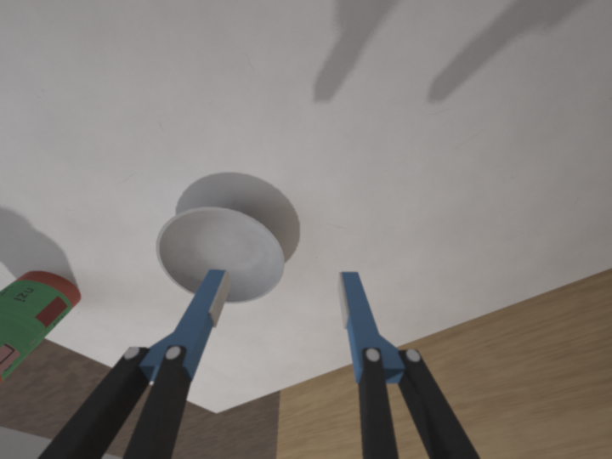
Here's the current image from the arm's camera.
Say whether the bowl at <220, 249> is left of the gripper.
Yes.
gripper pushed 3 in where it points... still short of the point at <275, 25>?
Yes.
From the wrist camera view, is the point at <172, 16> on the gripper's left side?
Yes.
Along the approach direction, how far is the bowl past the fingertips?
Depth-wise, along the approach, the bowl lies in front of the fingers by 4 in.
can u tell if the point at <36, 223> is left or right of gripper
For alignment with the point at <36, 223>, the direction of travel is left.
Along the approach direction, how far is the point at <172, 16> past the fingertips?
The fingertips would come level with the point at <172, 16> after a forward move of 4 in.
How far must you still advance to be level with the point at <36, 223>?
Measured along the approach axis, the fingertips are short of the point at <36, 223> by 4 in.
